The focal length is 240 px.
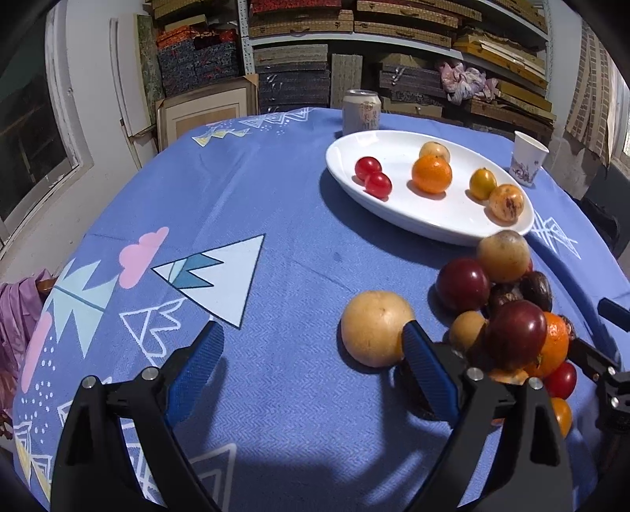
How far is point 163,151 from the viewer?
0.405 m

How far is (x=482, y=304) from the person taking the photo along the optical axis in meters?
0.126

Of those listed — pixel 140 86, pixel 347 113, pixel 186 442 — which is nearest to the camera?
pixel 186 442

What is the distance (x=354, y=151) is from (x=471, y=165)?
0.181 meters

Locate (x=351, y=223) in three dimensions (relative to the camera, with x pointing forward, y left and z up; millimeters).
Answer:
(218, -36, 33)

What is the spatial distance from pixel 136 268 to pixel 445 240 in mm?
279

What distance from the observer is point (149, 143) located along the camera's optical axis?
1.114m

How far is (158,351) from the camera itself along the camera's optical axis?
13.6 cm

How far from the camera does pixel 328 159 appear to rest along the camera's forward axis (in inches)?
9.22

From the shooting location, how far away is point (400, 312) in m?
0.121

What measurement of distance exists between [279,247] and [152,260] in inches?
4.98

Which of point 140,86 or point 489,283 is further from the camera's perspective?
point 140,86

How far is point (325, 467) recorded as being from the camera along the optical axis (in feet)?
0.296

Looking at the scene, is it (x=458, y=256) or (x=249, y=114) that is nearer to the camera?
(x=458, y=256)

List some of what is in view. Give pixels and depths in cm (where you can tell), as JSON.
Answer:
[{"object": "paper cup", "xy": [526, 163]}, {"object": "tan round fruit", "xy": [374, 327], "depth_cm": 11.8}, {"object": "white oval plate", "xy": [433, 230], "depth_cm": 16.3}, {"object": "drink can", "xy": [361, 112], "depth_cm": 32.6}]

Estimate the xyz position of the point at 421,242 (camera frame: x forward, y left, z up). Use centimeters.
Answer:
(19.8, -9.7, 1.6)

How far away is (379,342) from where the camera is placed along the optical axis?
11.6 centimetres

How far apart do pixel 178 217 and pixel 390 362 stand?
25.0 centimetres
